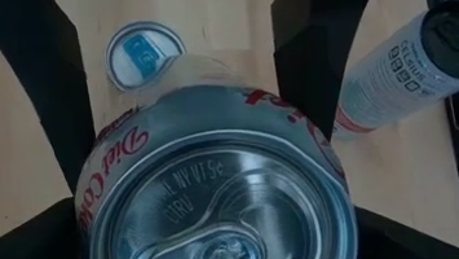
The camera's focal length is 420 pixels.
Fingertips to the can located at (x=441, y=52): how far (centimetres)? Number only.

23.2

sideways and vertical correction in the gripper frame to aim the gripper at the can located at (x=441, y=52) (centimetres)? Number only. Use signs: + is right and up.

[15.4, 2.5]

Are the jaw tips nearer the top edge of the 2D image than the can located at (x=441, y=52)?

no

